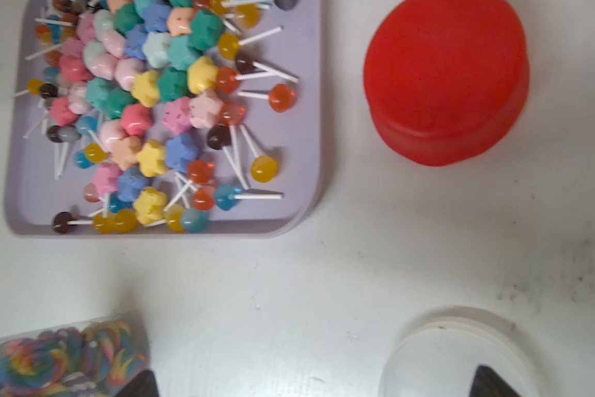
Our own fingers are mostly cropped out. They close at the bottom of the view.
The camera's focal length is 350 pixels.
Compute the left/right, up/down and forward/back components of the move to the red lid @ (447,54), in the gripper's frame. Right by 0.055 m / up by 0.072 m / forward by 0.086 m.
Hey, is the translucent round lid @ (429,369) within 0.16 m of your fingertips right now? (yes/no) Yes.
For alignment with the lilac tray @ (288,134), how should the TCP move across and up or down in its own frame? Left by 0.011 m / up by 0.027 m.
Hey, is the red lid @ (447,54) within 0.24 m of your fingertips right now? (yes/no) Yes.
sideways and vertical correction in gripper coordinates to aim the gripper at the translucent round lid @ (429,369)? Right by 0.055 m / down by 0.049 m.
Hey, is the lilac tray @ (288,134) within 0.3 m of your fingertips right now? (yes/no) Yes.
